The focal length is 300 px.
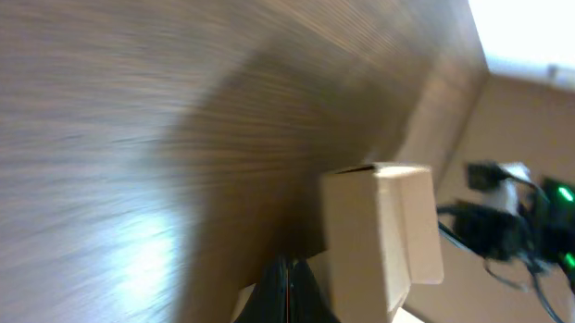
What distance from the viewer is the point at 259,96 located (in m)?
0.18

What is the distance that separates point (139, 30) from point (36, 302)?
12.2 cm

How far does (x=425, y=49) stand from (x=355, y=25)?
0.18 metres

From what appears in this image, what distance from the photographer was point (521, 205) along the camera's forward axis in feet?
1.34

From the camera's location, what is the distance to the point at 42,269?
0.407ft

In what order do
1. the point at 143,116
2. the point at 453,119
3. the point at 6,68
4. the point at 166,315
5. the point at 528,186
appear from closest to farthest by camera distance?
the point at 6,68
the point at 143,116
the point at 166,315
the point at 528,186
the point at 453,119

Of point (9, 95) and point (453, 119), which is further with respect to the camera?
point (453, 119)

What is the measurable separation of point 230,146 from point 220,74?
4.3cm

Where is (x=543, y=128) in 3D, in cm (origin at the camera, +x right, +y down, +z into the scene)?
(70.0, -9.1, 80.5)

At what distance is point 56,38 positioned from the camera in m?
0.10

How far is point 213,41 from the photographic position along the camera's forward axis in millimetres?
144

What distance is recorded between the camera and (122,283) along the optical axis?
0.516ft

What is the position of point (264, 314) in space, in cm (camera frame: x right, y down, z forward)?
(-0.5, 3.1, 6.0)

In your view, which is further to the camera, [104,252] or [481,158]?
[481,158]

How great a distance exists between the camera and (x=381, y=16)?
25.4cm

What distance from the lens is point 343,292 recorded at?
204mm

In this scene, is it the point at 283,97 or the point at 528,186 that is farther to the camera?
the point at 528,186

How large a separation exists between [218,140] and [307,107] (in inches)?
3.18

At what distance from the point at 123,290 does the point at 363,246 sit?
0.14 m

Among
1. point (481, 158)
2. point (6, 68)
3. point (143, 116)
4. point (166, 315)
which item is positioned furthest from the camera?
point (481, 158)

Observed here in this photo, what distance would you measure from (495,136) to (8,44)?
1037mm

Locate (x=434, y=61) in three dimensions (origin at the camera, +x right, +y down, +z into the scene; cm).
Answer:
(20.1, -13.7, 40.6)

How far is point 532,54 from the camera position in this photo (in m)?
0.62
